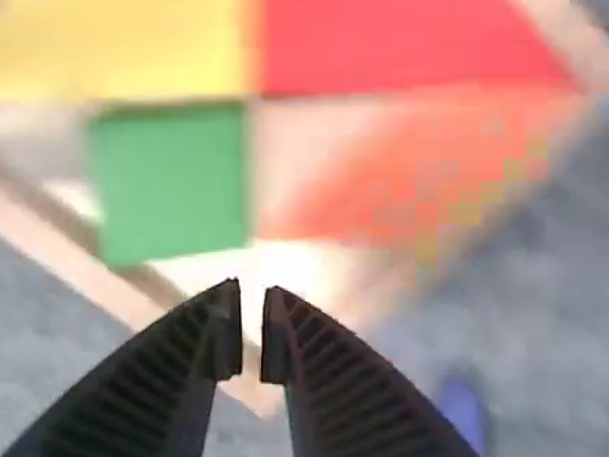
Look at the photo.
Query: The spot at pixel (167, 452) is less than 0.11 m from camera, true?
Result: yes
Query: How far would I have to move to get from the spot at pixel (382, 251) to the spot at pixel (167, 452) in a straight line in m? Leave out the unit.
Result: 0.081
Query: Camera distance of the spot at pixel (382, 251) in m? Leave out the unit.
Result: 0.152
